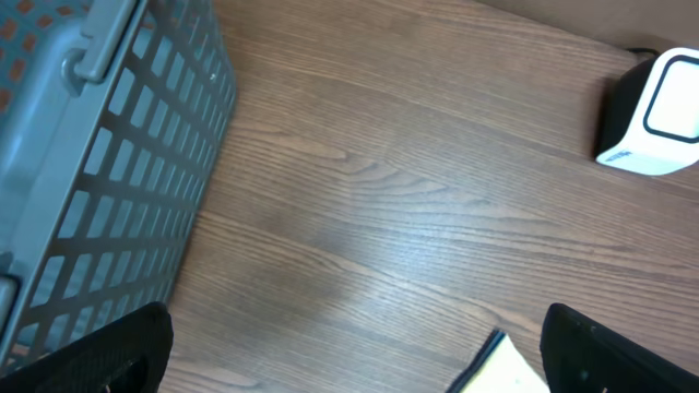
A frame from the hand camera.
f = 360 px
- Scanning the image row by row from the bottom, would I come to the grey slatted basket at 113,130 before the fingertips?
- no
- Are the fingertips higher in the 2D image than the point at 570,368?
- yes
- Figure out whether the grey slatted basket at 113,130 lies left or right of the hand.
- left
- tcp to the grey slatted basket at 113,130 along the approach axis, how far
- roughly 12.5 cm
